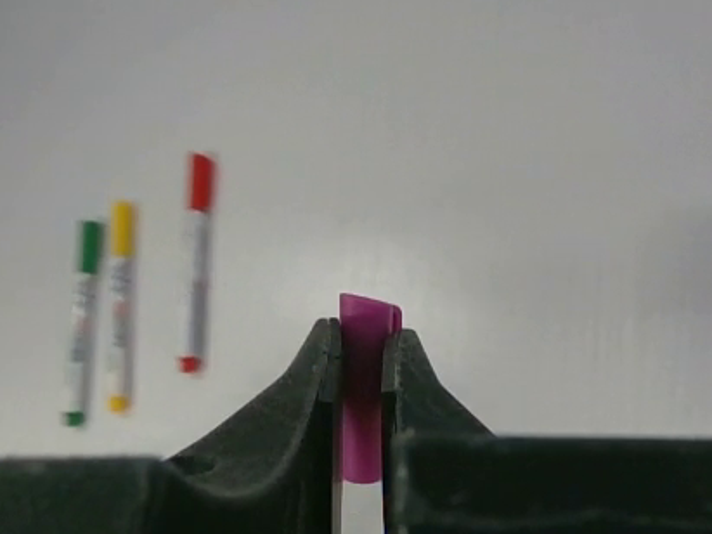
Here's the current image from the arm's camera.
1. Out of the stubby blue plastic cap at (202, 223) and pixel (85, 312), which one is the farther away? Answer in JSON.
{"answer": null}
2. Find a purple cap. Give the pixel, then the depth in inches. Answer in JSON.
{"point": [368, 366], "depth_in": 5.7}
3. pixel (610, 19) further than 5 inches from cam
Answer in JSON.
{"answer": true}
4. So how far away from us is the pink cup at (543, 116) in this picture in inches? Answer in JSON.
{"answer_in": null}
